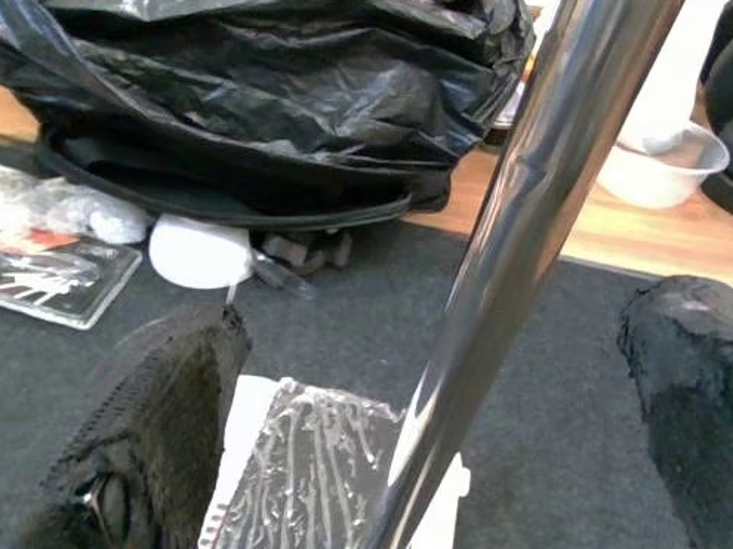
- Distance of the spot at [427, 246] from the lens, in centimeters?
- 60.0 cm
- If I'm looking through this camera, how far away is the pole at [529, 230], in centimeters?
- 10.6 cm
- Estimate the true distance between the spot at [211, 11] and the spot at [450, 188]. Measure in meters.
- 0.333 m
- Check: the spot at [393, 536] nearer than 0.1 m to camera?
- No
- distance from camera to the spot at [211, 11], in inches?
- 17.1 in
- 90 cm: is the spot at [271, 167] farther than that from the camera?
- No
